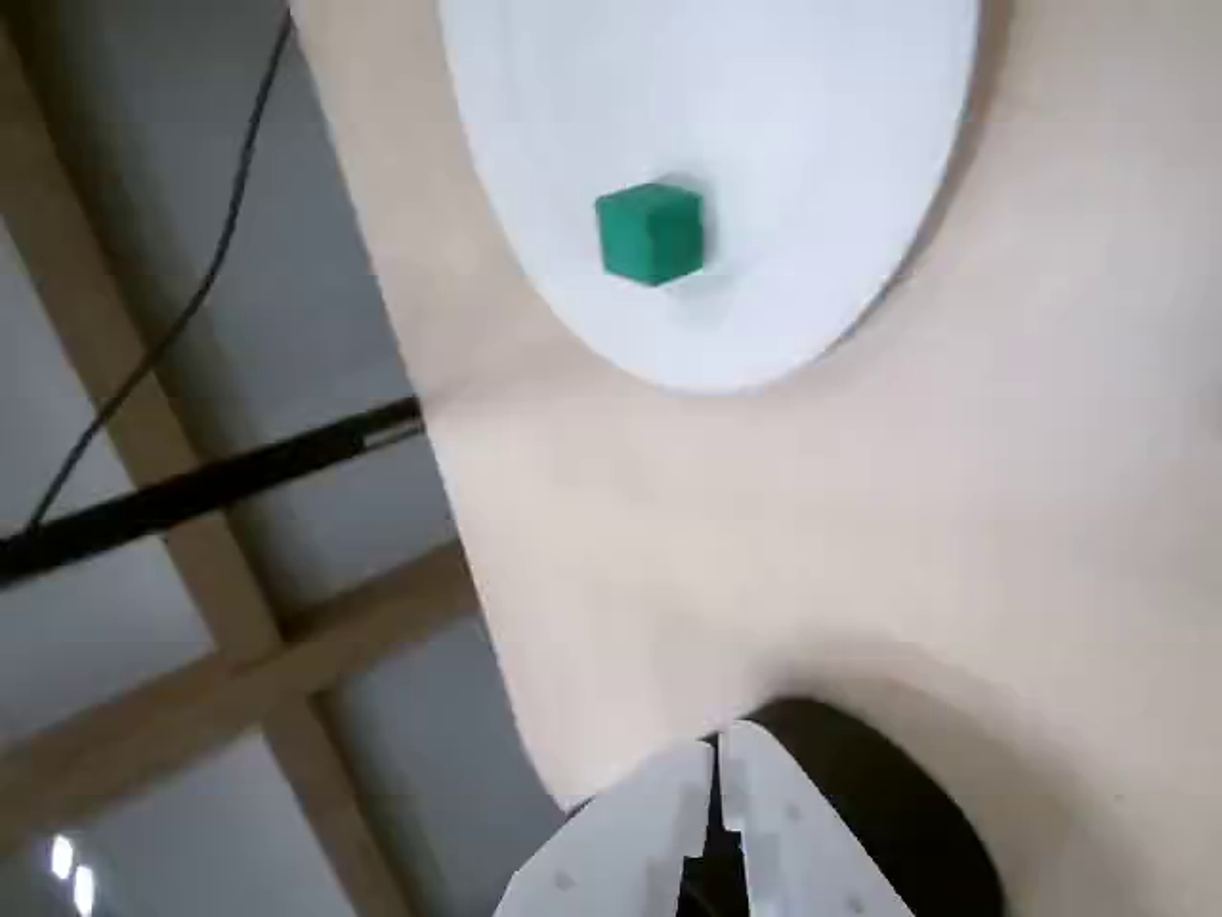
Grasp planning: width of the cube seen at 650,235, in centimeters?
2.5 cm
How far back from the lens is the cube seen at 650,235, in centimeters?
15.1 cm
